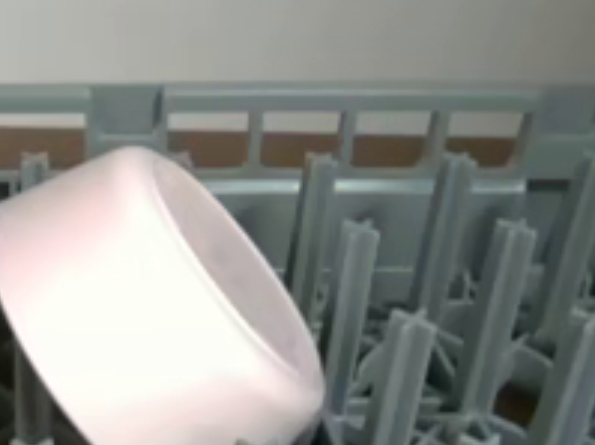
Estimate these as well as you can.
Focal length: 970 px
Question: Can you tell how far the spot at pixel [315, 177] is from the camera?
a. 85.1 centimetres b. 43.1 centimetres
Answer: b

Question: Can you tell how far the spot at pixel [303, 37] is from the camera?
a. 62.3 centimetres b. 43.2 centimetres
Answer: a

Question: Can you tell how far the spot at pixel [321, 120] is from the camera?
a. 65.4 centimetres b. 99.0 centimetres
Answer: a

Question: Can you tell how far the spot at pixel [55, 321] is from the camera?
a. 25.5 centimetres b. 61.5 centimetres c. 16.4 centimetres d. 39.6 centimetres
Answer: a

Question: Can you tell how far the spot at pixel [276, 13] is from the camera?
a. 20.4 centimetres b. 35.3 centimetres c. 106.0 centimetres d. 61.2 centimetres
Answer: d

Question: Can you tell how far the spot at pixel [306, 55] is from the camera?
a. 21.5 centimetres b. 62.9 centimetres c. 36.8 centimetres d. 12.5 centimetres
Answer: b

